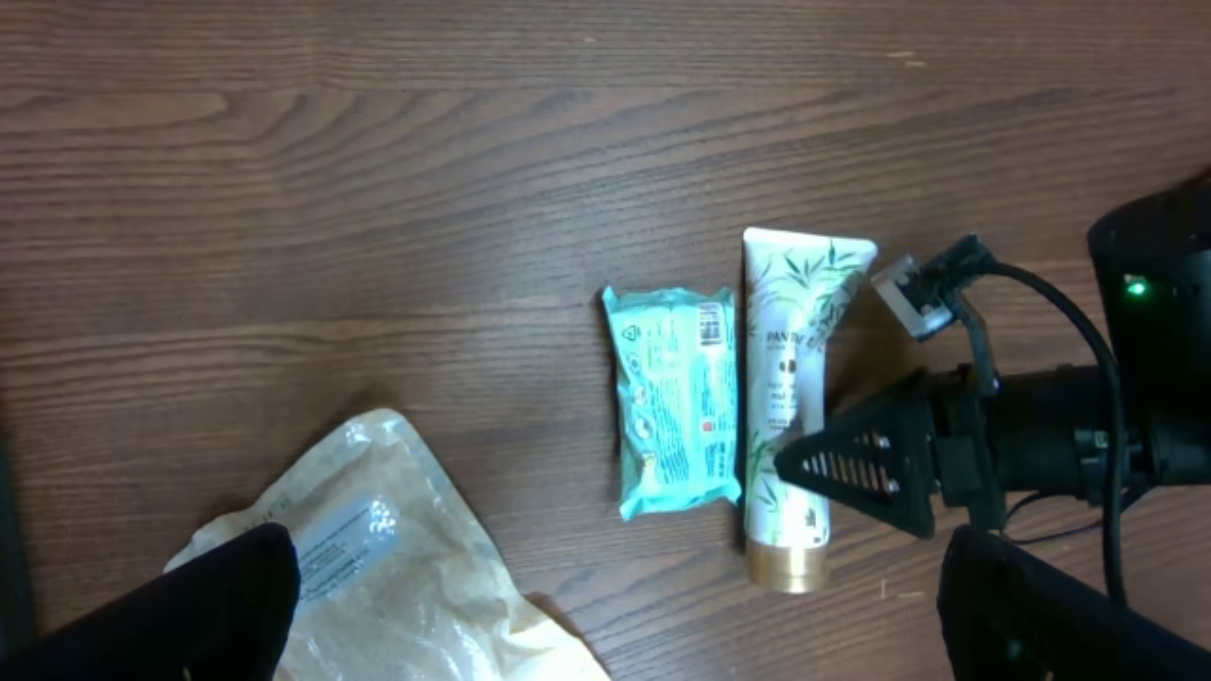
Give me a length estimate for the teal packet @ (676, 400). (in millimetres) 127
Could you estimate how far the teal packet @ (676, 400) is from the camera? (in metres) 0.350
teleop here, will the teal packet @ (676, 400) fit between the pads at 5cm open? no
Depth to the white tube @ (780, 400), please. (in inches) 13.6
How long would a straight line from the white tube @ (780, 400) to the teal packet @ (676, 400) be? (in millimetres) 58
